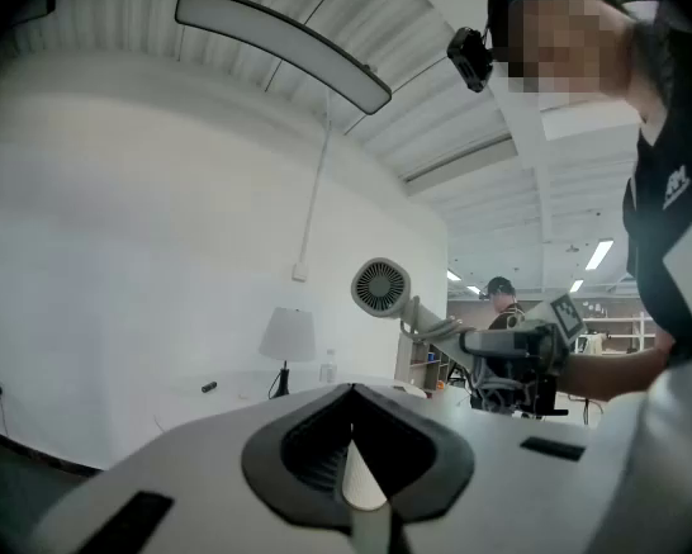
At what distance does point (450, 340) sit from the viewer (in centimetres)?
19.3

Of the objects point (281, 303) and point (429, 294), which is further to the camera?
point (429, 294)

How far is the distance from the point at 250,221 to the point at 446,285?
224.5 centimetres

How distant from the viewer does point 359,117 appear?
131.2cm

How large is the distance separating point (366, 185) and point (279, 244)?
37.65 inches

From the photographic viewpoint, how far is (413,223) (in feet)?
6.338

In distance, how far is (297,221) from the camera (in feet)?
3.726

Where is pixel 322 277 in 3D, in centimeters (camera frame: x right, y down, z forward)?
(-14.8, -0.1, 119.5)

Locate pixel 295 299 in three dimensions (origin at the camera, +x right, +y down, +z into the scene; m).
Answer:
(-0.287, 0.129, 1.070)

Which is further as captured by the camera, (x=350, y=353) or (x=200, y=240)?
(x=350, y=353)

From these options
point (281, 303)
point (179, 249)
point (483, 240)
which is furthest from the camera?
point (483, 240)

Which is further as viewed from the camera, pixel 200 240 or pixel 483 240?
pixel 483 240

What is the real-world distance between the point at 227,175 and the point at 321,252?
0.711m

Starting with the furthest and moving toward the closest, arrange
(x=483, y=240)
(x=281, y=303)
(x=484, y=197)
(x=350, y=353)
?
(x=483, y=240)
(x=484, y=197)
(x=350, y=353)
(x=281, y=303)

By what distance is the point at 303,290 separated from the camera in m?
1.106

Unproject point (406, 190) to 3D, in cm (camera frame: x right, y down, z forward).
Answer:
(64.1, -93.9, 193.3)

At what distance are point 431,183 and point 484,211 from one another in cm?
96.8

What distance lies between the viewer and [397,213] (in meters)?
1.767

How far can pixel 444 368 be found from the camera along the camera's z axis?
178.1 cm

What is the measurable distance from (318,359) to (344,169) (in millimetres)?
1412

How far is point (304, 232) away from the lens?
1.158 m

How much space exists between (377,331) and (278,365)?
2.535 ft

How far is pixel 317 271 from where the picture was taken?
1.176 m
